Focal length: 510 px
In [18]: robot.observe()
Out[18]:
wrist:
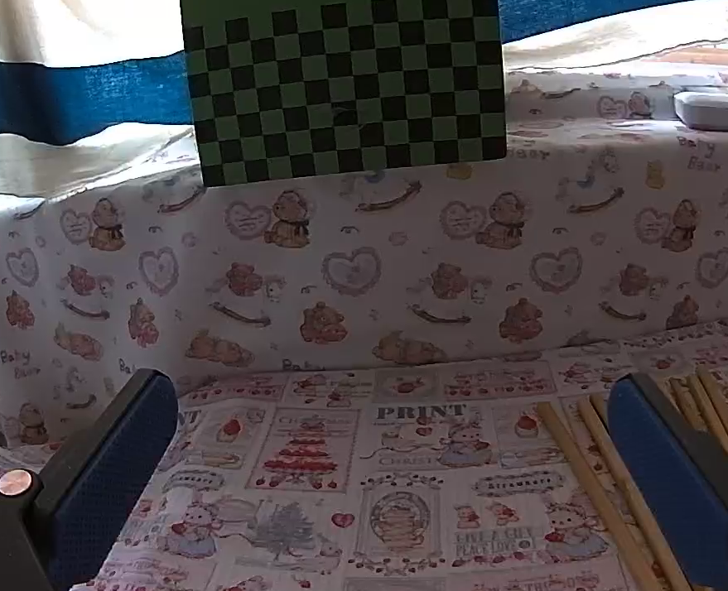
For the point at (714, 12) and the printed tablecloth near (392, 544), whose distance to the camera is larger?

the point at (714, 12)

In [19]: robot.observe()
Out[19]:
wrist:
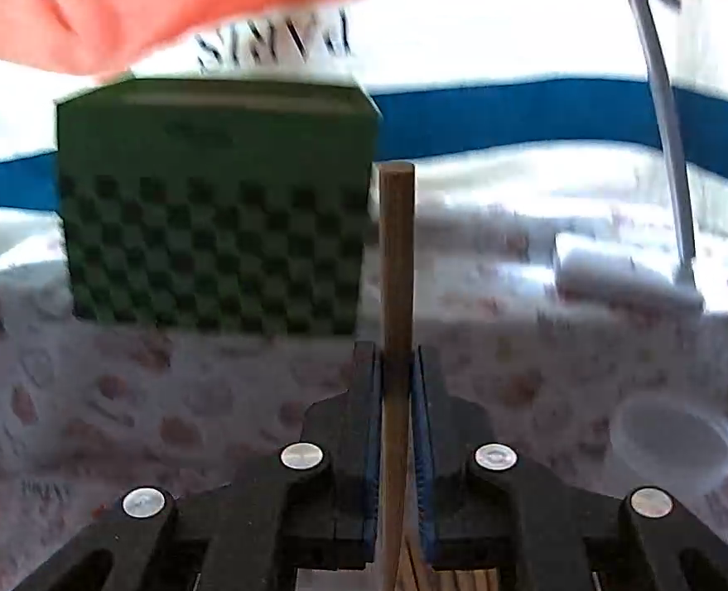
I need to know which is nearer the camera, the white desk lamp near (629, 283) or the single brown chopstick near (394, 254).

the single brown chopstick

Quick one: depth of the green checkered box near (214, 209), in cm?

25.6 cm

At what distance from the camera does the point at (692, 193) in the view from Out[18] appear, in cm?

29.5 cm

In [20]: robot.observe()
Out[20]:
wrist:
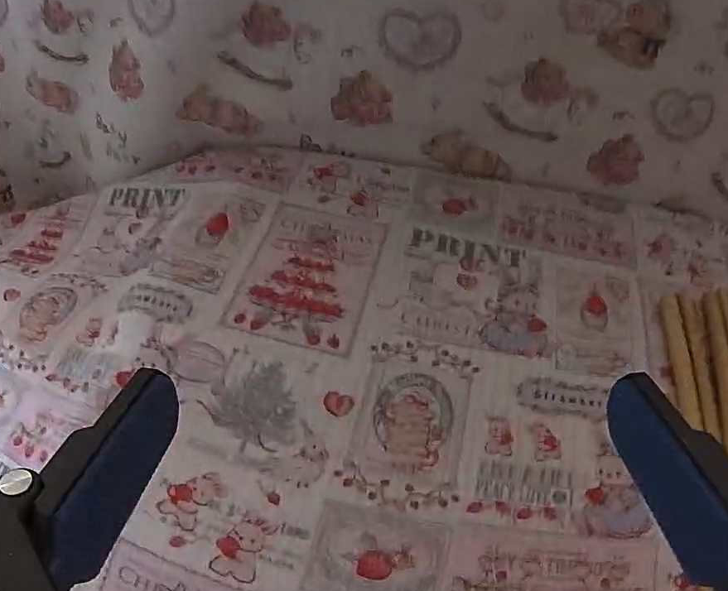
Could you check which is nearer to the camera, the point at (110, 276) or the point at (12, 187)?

the point at (110, 276)

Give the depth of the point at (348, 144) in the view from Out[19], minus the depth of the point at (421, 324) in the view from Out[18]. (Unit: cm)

-9.5 cm

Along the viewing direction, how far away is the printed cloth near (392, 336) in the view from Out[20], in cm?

20.2 cm

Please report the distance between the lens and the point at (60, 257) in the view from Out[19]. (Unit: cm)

33.0 cm

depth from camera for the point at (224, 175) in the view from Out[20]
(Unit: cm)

25.6 cm

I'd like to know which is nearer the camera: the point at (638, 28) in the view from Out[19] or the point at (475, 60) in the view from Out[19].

the point at (638, 28) in the view from Out[19]

